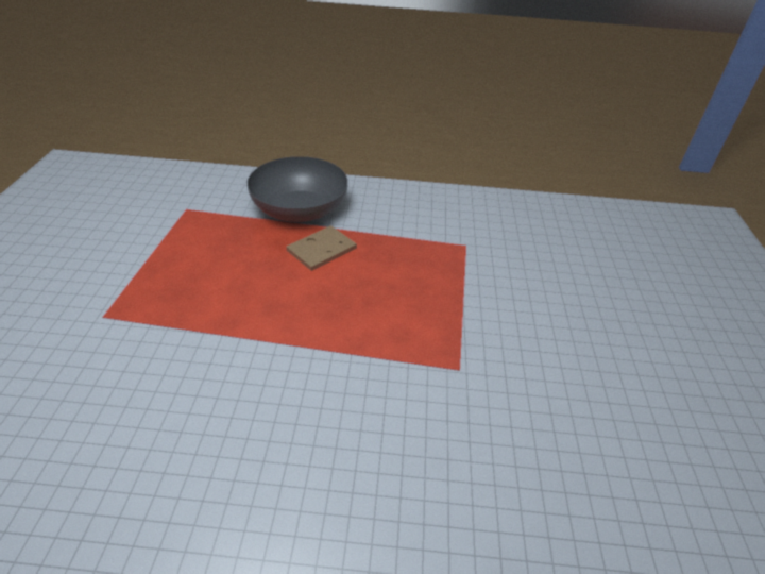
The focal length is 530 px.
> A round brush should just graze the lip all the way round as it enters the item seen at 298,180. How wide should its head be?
8.9 inches.
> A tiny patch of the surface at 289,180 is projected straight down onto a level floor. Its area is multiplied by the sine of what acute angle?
49 deg.
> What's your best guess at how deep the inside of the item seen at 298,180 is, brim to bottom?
2.6 inches.
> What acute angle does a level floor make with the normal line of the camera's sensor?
42 deg.
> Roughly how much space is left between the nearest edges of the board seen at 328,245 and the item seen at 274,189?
1.0 inches.
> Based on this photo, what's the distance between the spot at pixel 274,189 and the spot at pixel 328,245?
10.1 inches.
